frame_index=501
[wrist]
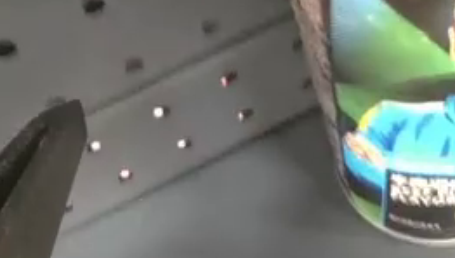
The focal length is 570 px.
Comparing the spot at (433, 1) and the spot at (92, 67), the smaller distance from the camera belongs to the spot at (433, 1).
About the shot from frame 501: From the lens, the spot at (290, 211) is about 0.21 m away.
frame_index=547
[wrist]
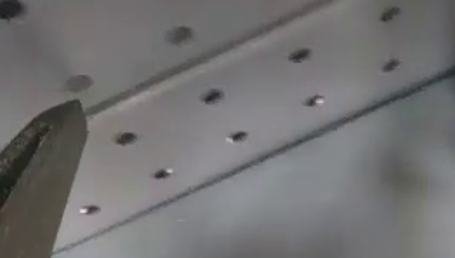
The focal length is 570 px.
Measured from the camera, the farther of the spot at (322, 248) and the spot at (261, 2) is the spot at (322, 248).
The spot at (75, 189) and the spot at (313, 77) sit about 0.07 m from each other.
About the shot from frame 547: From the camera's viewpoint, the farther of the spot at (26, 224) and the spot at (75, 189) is the spot at (75, 189).
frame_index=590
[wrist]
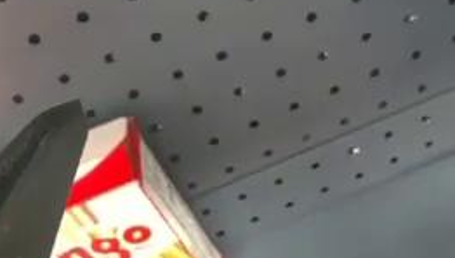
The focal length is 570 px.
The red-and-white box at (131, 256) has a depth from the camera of 0.29 m.
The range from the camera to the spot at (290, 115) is 0.33 m.
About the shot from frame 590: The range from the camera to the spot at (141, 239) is 0.29 m.
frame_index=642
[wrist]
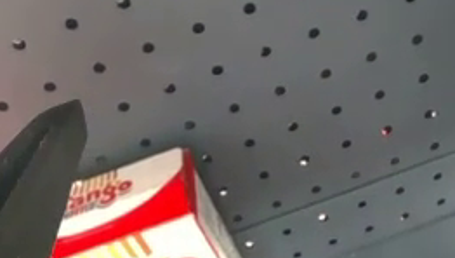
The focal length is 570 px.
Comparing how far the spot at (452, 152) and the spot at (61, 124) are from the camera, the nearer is the spot at (61, 124).
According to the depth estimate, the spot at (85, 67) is 0.27 m from the camera.
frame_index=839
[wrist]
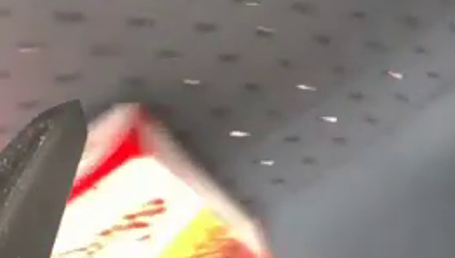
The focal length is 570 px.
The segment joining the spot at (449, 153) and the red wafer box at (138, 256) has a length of 0.20 m.
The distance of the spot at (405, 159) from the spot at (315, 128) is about 0.06 m.
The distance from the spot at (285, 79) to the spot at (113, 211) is 0.13 m.
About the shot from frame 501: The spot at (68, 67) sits 0.16 m from the camera.
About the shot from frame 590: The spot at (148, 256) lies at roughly 0.30 m from the camera.
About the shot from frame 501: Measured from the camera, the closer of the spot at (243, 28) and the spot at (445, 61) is the spot at (445, 61).
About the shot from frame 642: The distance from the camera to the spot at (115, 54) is 0.27 m.
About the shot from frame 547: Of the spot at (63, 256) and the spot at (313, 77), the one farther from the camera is the spot at (63, 256).
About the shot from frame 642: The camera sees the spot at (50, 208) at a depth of 0.11 m.
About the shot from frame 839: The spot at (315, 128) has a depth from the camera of 0.37 m.
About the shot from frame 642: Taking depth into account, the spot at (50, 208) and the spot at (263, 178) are 0.23 m apart.
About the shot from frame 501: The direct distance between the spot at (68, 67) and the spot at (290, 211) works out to 0.09 m.
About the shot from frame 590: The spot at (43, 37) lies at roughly 0.27 m from the camera.
